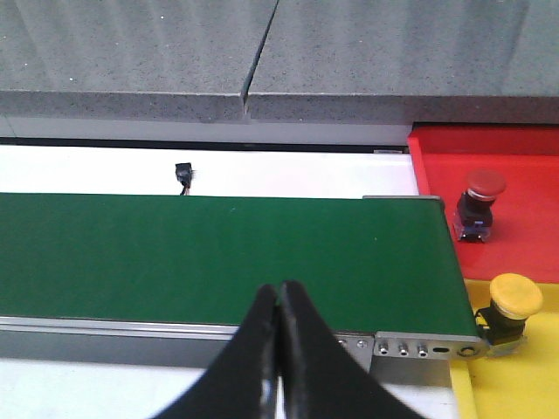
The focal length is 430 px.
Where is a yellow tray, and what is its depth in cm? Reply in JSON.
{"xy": [515, 386], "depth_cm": 35.6}
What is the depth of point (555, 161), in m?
0.561
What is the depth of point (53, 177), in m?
0.599
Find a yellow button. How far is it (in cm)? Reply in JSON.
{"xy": [517, 297], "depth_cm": 33.0}
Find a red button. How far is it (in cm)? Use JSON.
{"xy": [486, 182], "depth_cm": 42.7}
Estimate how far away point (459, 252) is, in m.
0.460
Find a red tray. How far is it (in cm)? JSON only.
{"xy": [522, 243], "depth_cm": 46.4}
